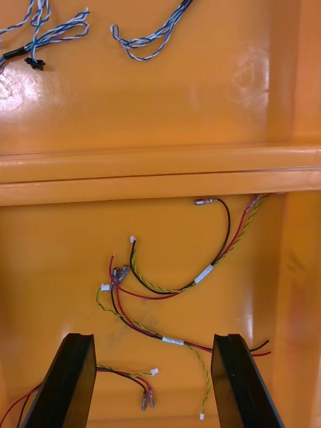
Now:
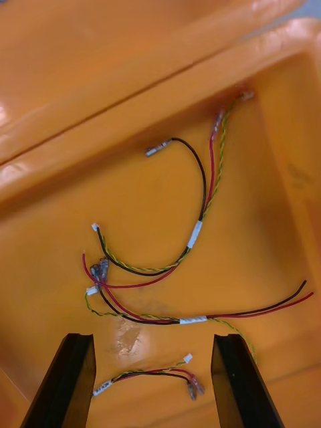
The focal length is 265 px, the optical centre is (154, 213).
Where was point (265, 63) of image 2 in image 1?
[310, 189]
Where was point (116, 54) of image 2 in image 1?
[206, 126]
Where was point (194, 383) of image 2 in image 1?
[150, 395]
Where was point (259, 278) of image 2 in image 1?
[235, 326]
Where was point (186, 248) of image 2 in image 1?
[193, 282]
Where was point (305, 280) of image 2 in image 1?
[268, 340]
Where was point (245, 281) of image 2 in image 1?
[224, 324]
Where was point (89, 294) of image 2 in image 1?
[102, 289]
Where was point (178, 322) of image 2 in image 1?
[160, 338]
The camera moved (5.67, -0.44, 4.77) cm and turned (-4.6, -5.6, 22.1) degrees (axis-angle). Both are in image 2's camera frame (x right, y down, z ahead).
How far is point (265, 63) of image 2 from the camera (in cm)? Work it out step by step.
Same point in image 1: (310, 189)
Lens distortion: small
Without the rotation = (310, 189) rotated by (4.6, 5.6, -22.1) degrees = (323, 98)
Shift in x = 323 − 265 = 58 px
Pixels from centre = 323 − 154 = 169 px
Depth = (focal length × move right − pixels from centre × move ahead) ÷ shift = (265 × 5.67 − 169 × 4.77) ÷ 58 = (1502.55 − 806.13) ÷ 58 = 696.42 ÷ 58 = 12.0 cm
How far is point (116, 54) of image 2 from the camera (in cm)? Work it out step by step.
Same point in image 1: (206, 126)
Lens distortion: small
Without the rotation = (206, 126) rotated by (4.6, 5.6, -22.1) degrees = (192, 81)
Shift in x = 192 − 116 = 76 px
Pixels from centre = 192 − 154 = 38 px
Depth = (focal length × move right − pixels from centre × move ahead) ÷ shift = (265 × 5.67 − 38 × 4.77) ÷ 76 = (1502.55 − 181.26) ÷ 76 = 1321.29 ÷ 76 = 17.4 cm
